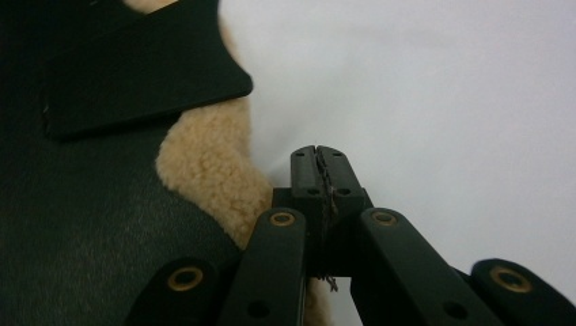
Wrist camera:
Estimate the distance from the camera to the spot at <95, 185>. Give it in centimeters. Roughly is fine. Number only. 12
Estimate the distance from the camera to the spot at <232, 127>. Give it in centimeters. Roughly is fine. Number only. 12
Estimate the distance from the camera to the black garment at <102, 204>. Give it in centimeters. Roughly is fine. Number only. 12
Estimate the distance from the camera to the spot at <357, 147>. Give it in centimeters. Roughly is fine. Number only. 13
